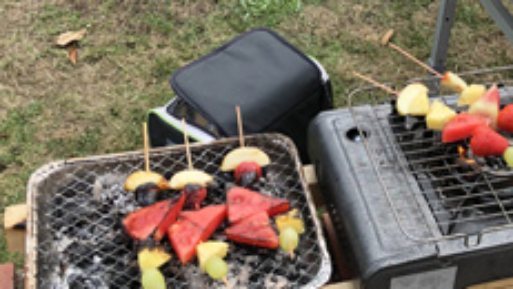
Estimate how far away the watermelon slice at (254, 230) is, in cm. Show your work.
Edges: (223, 232), (276, 232)
True span ≈ 12.1 cm
Span in the image = 276 − 223 = 53 px
Focal length ≈ 860 px
Depth = focal length × true span / span in the image = 860 × 12.1 / 53 = 196.3 cm
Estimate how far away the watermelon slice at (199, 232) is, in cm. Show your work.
Edges: (224, 204), (178, 260)
True span ≈ 16.6 cm
Span in the image = √((224 − 178)² + (260 − 204)²) = 72 px
Depth = focal length × true span / span in the image = 860 × 16.6 / 72 = 198.3 cm
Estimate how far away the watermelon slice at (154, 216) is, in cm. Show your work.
Edges: (122, 223), (185, 201)
True span ≈ 15.5 cm
Span in the image = √((185 − 122)² + (223 − 201)²) = 67 px
Depth = focal length × true span / span in the image = 860 × 15.5 / 67 = 199.0 cm
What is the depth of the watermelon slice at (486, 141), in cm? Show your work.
Edges: (469, 142), (508, 142)
True span ≈ 9.4 cm
Span in the image = 508 − 469 = 39 px
Depth = focal length × true span / span in the image = 860 × 9.4 / 39 = 207.3 cm
